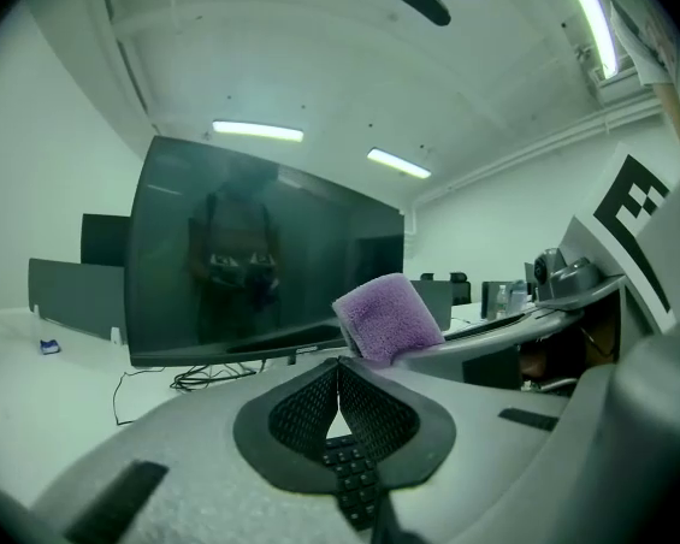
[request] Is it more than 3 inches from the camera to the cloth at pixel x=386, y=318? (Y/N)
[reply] Y
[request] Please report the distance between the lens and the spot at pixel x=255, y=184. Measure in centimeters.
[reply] 27.6
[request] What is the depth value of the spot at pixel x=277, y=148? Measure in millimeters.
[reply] 2821
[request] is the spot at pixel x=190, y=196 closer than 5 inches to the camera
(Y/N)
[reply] N
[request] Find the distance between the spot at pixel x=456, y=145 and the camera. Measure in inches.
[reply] 99.6
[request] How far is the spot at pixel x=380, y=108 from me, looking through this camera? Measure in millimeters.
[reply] 2075
